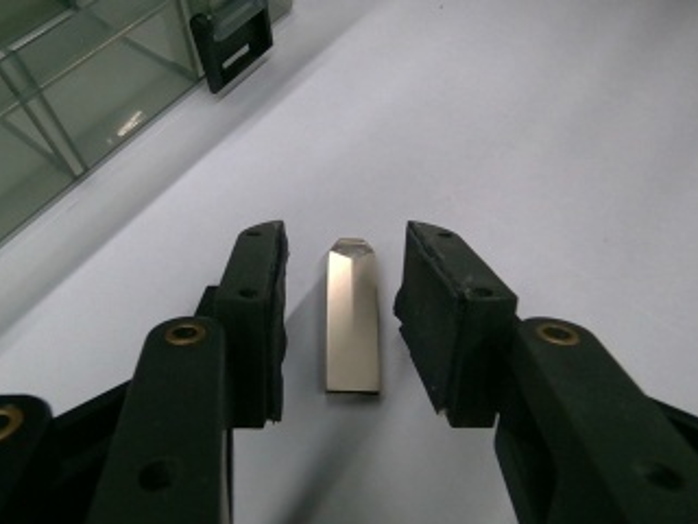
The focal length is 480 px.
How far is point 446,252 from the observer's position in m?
0.085

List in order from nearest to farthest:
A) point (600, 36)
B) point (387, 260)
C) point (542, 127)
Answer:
1. point (387, 260)
2. point (542, 127)
3. point (600, 36)

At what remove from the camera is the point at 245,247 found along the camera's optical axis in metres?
0.084

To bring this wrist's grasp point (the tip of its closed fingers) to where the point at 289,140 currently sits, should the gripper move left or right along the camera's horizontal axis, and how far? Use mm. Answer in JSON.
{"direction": "left", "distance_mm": 20}

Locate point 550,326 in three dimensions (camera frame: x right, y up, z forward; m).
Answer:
(0.029, -0.009, 0.071)

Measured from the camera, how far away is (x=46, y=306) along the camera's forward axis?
111 mm

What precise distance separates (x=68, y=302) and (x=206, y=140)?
60mm

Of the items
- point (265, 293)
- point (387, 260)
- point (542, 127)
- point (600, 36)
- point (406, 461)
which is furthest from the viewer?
point (600, 36)

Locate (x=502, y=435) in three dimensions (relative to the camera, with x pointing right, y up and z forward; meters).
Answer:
(0.023, -0.026, 0.073)

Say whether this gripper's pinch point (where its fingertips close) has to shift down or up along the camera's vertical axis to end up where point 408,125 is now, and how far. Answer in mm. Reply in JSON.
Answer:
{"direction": "up", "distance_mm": 44}

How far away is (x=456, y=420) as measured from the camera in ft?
0.256

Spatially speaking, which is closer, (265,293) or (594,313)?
(265,293)

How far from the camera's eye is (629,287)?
4.87 inches

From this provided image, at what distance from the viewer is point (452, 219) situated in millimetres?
131

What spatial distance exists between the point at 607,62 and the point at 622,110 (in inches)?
0.88

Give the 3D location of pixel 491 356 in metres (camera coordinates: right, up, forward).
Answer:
(0.022, -0.015, 0.074)

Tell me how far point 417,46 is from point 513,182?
0.062m

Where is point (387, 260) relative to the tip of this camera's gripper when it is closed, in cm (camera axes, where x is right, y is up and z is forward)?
(0.8, 0.2, 1.1)

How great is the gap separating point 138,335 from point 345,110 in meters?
0.090

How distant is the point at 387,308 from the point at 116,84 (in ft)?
0.296

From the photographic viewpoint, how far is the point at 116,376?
10.4 cm

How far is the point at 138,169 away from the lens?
0.132 meters

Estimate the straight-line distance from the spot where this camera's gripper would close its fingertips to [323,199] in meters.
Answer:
0.028

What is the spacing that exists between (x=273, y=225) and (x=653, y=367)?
93 mm

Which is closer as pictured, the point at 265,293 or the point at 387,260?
the point at 265,293

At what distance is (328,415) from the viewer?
104 millimetres
